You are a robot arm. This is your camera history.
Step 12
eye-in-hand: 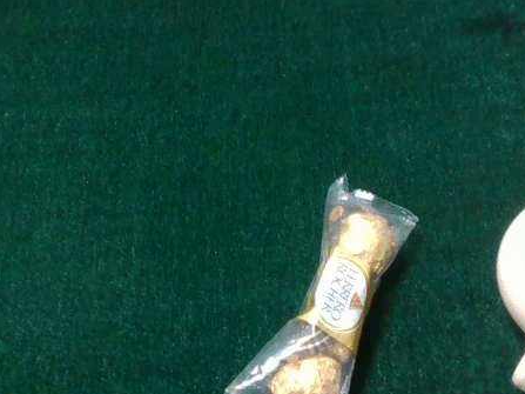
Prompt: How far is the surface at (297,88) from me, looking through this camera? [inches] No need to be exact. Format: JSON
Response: {"estimate_in": 18}

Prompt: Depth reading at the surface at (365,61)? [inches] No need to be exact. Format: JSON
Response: {"estimate_in": 19}

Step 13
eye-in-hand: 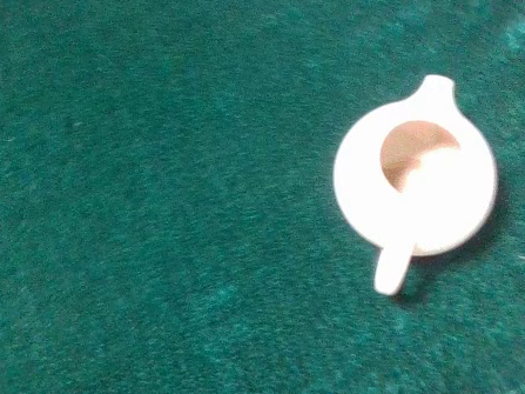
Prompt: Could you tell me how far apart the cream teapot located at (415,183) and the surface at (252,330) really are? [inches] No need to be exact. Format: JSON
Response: {"estimate_in": 5}

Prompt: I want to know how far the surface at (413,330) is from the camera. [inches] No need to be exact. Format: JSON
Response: {"estimate_in": 16}

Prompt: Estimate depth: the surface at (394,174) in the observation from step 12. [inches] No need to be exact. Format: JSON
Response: {"estimate_in": 17}

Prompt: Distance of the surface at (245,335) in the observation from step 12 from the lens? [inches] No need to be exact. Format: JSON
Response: {"estimate_in": 15}

